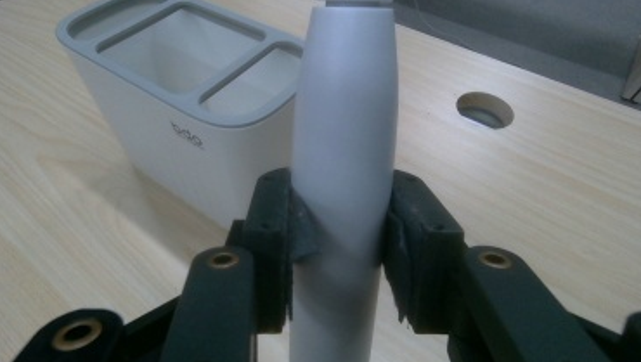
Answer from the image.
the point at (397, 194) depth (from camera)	3.6 inches
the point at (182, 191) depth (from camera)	10.0 inches
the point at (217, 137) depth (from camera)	6.5 inches
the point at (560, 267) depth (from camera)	10.0 inches
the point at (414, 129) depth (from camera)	13.0 inches
